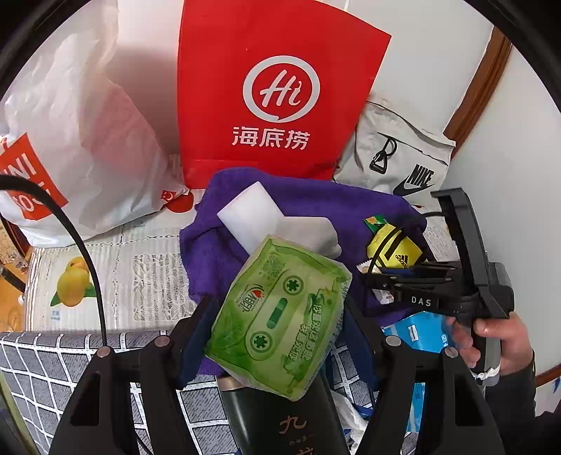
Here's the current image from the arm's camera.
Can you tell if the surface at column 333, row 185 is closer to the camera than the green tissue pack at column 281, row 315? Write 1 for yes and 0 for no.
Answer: 0
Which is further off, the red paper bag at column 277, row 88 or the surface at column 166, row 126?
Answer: The surface at column 166, row 126
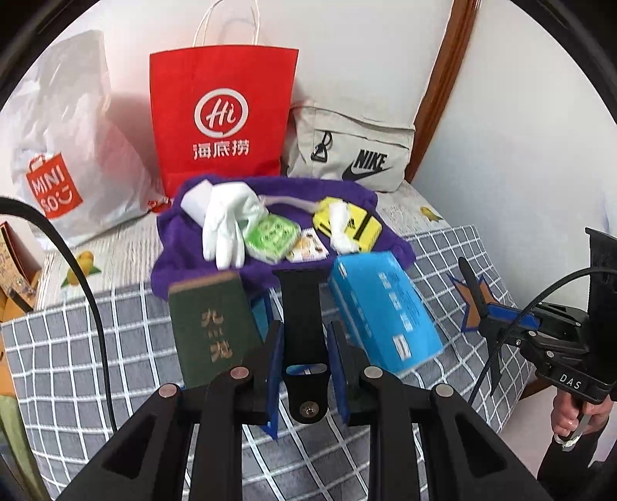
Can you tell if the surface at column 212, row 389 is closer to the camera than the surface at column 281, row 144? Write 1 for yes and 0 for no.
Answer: 1
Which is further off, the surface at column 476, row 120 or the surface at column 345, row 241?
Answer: The surface at column 476, row 120
